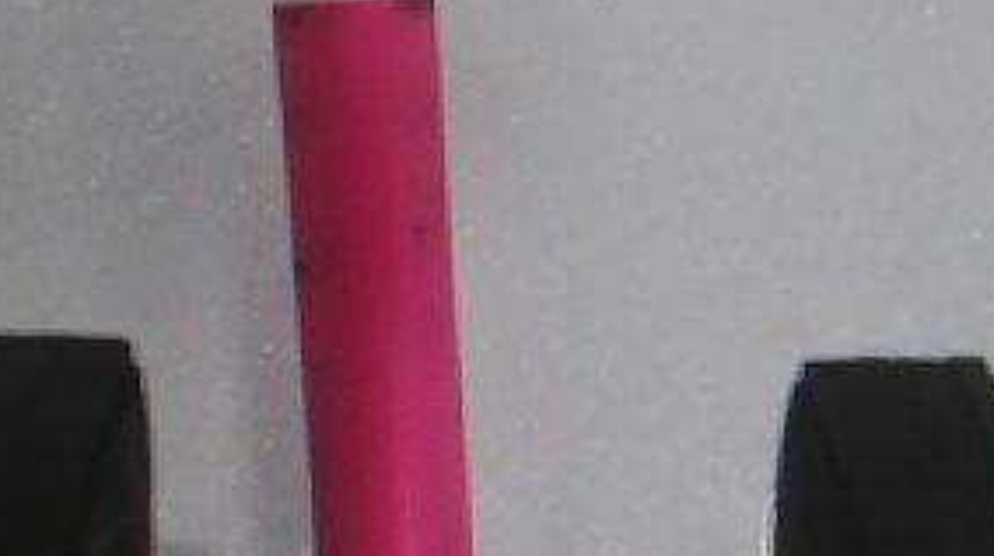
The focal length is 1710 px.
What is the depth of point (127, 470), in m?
0.104
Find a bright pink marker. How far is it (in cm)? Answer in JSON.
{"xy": [355, 22], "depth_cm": 16.0}
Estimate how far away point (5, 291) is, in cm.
17.2
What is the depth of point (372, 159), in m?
0.161
